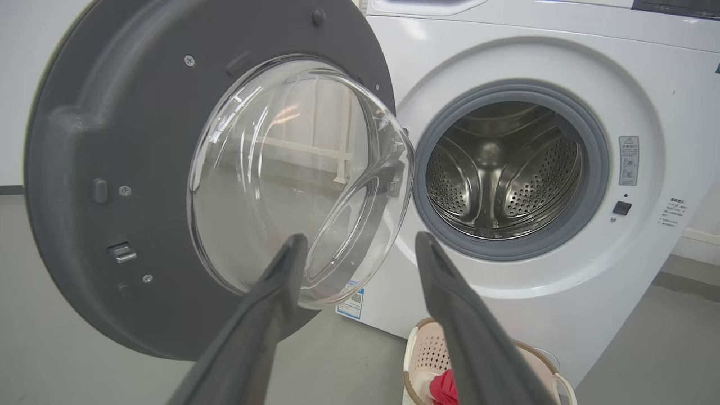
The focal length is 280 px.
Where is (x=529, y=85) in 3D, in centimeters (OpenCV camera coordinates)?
(27.6, -21.4, 44.1)

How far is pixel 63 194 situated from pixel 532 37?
1.865 feet

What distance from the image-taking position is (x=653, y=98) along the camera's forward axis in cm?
37.1

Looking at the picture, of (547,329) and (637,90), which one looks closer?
(637,90)

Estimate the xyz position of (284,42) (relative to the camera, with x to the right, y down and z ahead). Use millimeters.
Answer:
(-64, -145, 226)

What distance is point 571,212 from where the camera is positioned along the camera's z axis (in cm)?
48.7

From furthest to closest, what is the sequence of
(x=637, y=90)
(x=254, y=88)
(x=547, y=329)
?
(x=547, y=329) → (x=637, y=90) → (x=254, y=88)

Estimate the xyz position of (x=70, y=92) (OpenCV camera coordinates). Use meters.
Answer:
(-0.165, -0.070, 0.145)

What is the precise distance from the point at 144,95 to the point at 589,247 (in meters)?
0.648

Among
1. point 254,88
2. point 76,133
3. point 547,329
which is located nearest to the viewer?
point 76,133

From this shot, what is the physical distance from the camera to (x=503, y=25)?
0.418 m

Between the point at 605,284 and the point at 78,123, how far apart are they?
0.710 metres

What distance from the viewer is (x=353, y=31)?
0.919 ft

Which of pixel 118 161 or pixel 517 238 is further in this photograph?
pixel 517 238

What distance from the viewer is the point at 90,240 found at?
6.36 inches

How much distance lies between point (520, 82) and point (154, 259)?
0.547 meters

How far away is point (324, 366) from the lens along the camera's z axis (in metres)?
0.602

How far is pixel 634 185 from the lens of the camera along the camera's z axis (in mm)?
428

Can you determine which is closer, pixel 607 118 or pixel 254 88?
pixel 254 88

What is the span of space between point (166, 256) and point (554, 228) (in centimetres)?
60.2

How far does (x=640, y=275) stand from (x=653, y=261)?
0.030 metres

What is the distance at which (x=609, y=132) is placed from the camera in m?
0.418

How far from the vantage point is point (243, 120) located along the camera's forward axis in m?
0.210
